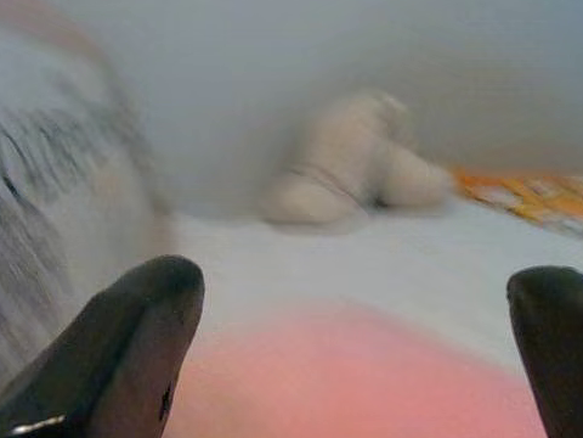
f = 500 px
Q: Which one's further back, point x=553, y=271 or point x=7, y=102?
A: point x=7, y=102
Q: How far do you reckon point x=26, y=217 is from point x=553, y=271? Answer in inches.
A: 13.7
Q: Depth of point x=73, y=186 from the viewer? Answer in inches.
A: 19.9
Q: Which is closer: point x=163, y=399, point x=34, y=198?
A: point x=163, y=399
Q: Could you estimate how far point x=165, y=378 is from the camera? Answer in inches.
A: 3.4
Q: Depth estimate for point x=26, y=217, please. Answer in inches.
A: 13.7
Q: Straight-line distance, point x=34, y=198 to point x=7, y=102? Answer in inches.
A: 3.4
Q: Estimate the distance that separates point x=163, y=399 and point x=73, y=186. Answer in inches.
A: 18.5
